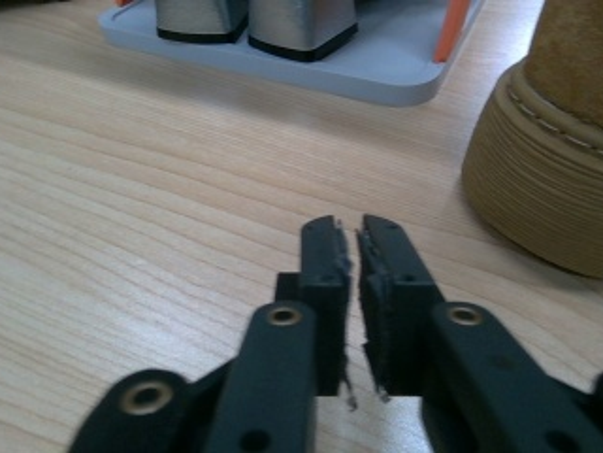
Of the two, the surface at <325, 170> and the surface at <586, 59>, the one nearest the camera is the surface at <586, 59>.
The Euclidean distance from the surface at <146, 253> to the surface at <325, 170> measures 8.4 centimeters.
Of the surface at <245, 210> and the surface at <475, 257>, the one in front from the camera's view is the surface at <475, 257>.
